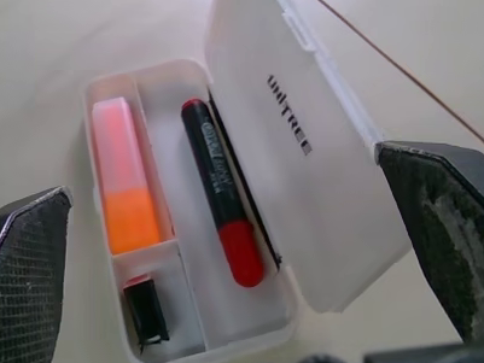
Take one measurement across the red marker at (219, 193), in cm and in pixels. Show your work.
Actual size ≈ 1.7 cm
Opposite edges: (206, 198), (236, 188)
Apparent size = √((236 - 206)² + (198 - 188)²) = 32 px
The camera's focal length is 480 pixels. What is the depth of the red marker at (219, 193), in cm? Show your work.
Depth = focal length × actual size / apparent size = 480 × 1.7 / 32 = 25.5 cm
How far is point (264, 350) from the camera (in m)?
0.230
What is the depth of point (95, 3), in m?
0.395
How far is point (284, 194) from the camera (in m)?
0.231
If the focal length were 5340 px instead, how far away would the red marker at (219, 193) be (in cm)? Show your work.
Depth = focal length × actual size / apparent size = 5340 × 1.7 / 32 = 283.7 cm
